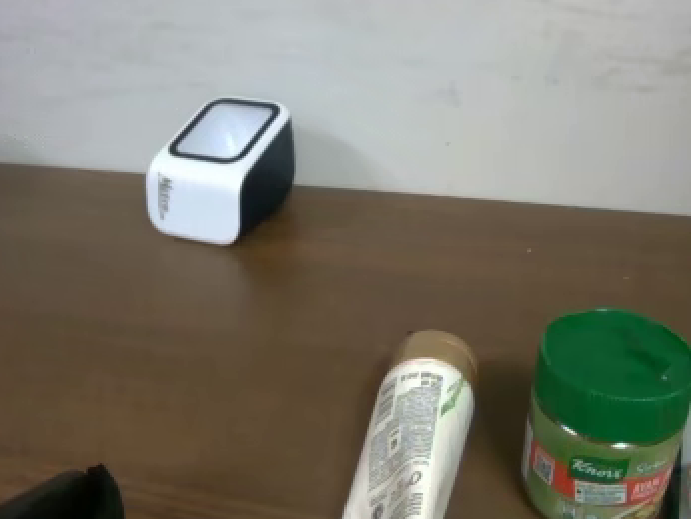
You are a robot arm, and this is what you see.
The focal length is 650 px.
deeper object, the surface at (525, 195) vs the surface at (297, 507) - The surface at (525, 195).
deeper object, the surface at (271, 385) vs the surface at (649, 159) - The surface at (649, 159).
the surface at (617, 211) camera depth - 59 cm.
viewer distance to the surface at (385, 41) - 58 cm.
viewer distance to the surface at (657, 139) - 55 cm.
